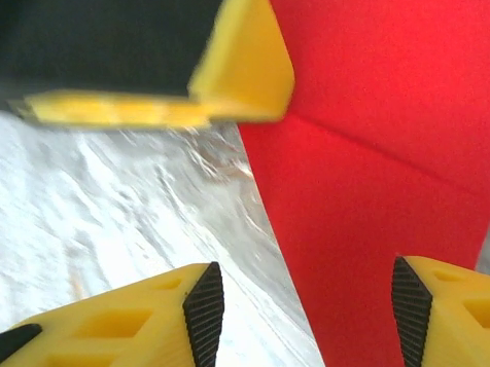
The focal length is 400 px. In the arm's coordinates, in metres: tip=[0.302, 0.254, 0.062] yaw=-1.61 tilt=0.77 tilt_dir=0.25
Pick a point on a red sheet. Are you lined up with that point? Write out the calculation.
Red sheet: pixel (420, 2)
Where the gripper would land if lowered straight down: (336, 270)
Gap right in the image ≈ 0.034 m
Gap up in the image ≈ 0.090 m
Image right, in the arm's axes = (cos(yaw), sin(yaw)) = (cos(-1.61), sin(-1.61)) = (-0.039, -0.999)
Image up, in the arm's axes = (-sin(yaw), cos(yaw)) = (0.999, -0.039)
Move = gap right × image right + gap up × image up = 0.034 × (-0.039, -0.999) + 0.090 × (0.999, -0.039) = (0.089, -0.037) m
Goal = tip + move = (0.302, 0.254) + (0.089, -0.037) = (0.391, 0.217) m
Distance to move = √(0.089² + (-0.037)²) = 0.096 m
Lined up (within 0.02 m)? 0.096 ≥ 0.02, so no
